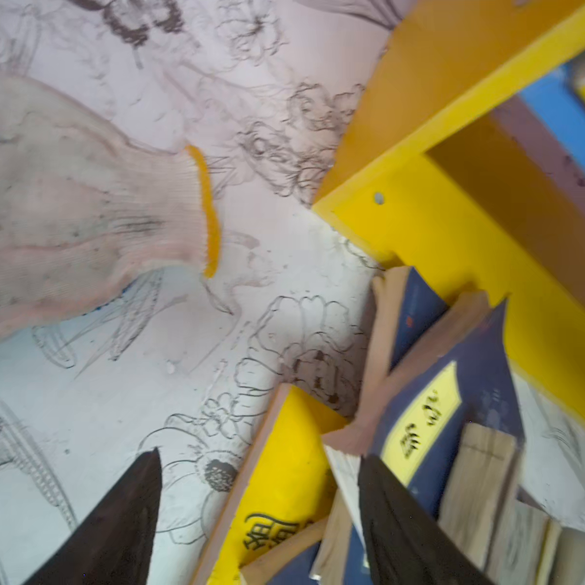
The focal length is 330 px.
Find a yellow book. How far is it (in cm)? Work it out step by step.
Pixel: (282, 494)
Endpoints: (235, 481), (319, 519)
Apparent span = √((319 − 235)² + (519 − 481)²) = 92 px
Actual span ≈ 5.6 cm
Depth = focal length × actual span ÷ apparent span = 330 × 5.6 ÷ 92 = 20.1 cm
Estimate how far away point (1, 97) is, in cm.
16.9
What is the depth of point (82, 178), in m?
0.179
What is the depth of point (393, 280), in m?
0.230
